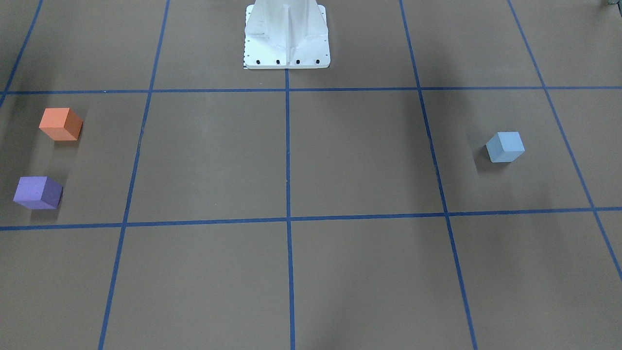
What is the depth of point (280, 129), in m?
0.933
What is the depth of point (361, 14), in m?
1.137
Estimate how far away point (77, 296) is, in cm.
73.8
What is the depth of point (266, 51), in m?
1.031
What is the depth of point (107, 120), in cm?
92.6
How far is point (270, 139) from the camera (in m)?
0.927
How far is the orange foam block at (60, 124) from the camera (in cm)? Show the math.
Physical span: about 8.4 cm
Edge pixels: (60, 108), (60, 140)
Span in pixels = 140 - 108 = 32 px
Focal length: about 340 px
Distance = focal length * physical span / span in pixels = 340 * 8.4 / 32 = 89.2 cm
